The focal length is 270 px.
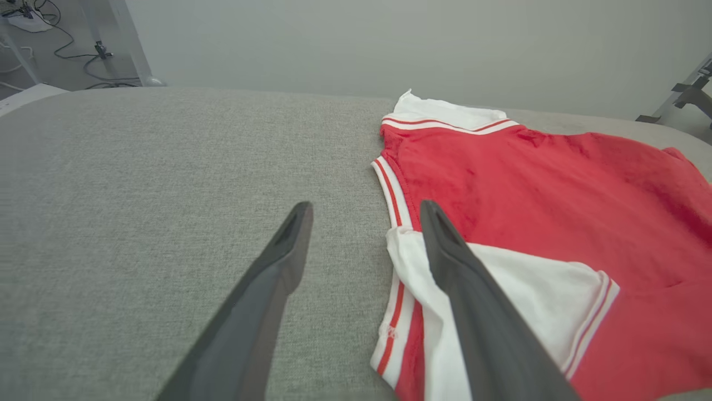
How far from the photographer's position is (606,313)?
0.521ft

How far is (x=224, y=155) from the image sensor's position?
0.714 feet

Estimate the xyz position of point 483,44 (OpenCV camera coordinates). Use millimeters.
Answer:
(228, -264, 475)

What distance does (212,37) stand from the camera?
1.483ft

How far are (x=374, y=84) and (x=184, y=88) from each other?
33.5 cm

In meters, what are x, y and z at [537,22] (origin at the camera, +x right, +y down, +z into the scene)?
(0.313, -0.292, 0.450)

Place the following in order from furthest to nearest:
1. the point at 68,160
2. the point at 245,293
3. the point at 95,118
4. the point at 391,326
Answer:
1. the point at 95,118
2. the point at 68,160
3. the point at 391,326
4. the point at 245,293

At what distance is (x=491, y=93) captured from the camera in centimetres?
54.4

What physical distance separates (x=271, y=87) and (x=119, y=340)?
483 mm

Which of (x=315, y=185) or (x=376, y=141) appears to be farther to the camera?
(x=376, y=141)

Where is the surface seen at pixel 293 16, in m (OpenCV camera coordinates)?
(-0.101, -0.286, 0.435)

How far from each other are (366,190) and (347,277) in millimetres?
73

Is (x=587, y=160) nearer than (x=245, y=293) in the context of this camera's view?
No

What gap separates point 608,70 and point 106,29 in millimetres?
1741

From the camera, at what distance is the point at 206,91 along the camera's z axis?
0.966 ft

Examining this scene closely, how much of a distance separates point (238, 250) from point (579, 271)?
0.21m

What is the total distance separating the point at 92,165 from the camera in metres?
0.20

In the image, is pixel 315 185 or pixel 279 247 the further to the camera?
pixel 315 185

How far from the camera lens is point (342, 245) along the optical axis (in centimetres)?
17.4

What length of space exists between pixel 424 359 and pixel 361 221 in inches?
3.54

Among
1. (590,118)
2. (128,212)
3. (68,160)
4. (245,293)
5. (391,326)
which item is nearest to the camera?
(245,293)

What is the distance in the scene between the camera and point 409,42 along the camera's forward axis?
0.47 meters

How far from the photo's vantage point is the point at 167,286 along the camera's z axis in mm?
143
